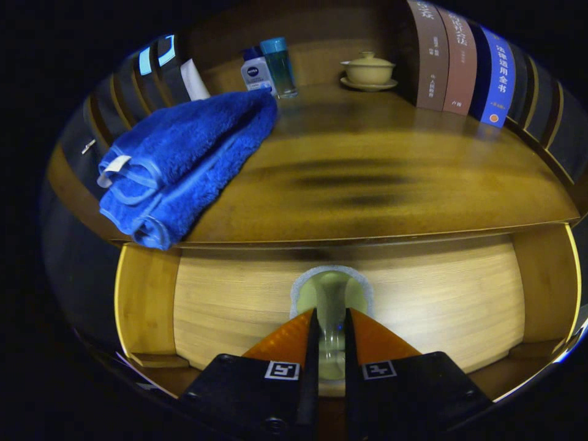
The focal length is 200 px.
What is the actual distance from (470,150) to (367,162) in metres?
0.105

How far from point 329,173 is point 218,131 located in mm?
94

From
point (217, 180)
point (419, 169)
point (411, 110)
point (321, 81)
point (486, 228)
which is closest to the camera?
point (486, 228)

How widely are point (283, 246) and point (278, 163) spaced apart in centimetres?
7.7

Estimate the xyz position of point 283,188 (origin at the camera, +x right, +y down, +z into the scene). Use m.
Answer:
(-0.007, -0.025, 0.134)

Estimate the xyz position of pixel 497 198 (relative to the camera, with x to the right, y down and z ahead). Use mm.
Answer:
(139, -21, 84)

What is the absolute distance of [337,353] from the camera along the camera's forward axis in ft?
0.322

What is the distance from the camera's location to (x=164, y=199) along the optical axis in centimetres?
11.8

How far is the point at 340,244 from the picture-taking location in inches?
4.09

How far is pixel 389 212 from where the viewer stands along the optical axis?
4.06 inches

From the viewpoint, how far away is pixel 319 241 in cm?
10.5

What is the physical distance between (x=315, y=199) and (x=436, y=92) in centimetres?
21.5

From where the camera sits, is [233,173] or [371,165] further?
[233,173]

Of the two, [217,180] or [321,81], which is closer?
[217,180]

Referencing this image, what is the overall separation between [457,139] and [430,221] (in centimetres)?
12.2

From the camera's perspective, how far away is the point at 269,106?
0.169 meters

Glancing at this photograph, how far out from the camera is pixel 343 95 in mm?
218

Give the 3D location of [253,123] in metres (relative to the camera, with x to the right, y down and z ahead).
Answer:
(-0.042, -0.102, 0.163)

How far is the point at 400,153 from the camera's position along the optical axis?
12.9cm

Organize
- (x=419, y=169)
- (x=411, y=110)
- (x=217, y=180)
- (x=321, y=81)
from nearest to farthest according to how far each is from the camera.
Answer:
(x=419, y=169) → (x=217, y=180) → (x=411, y=110) → (x=321, y=81)

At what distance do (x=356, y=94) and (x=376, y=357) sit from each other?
31.3cm

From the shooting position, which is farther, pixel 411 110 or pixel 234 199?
pixel 411 110

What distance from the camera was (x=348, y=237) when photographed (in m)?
0.101
